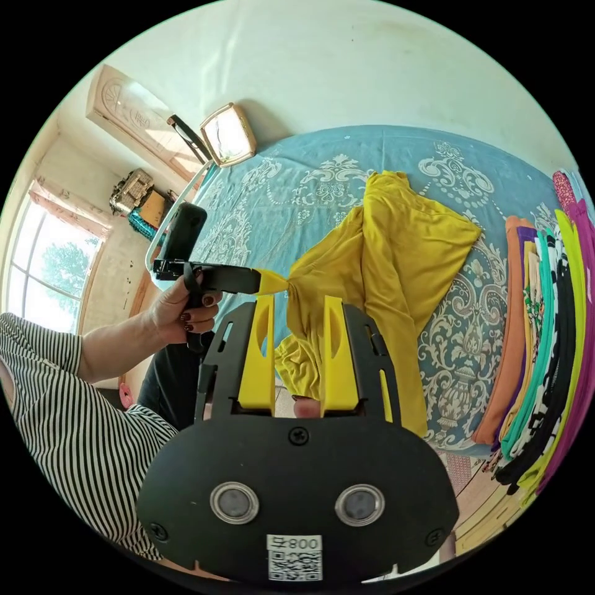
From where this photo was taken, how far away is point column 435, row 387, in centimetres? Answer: 25.4 centimetres
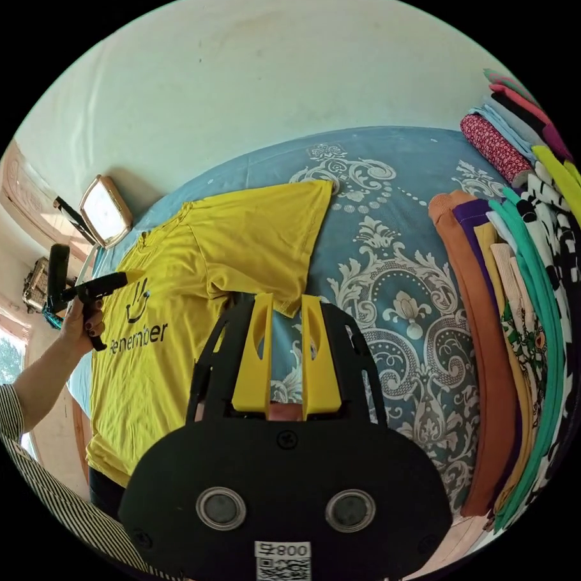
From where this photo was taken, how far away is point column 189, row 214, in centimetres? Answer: 53.0 centimetres
